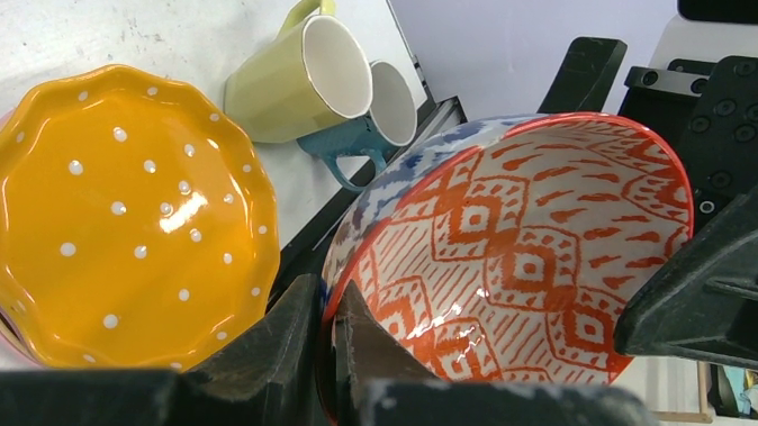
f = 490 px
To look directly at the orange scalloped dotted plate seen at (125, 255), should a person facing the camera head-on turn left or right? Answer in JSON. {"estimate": "right"}
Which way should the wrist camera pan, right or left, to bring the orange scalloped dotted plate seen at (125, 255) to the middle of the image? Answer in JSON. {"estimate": "left"}
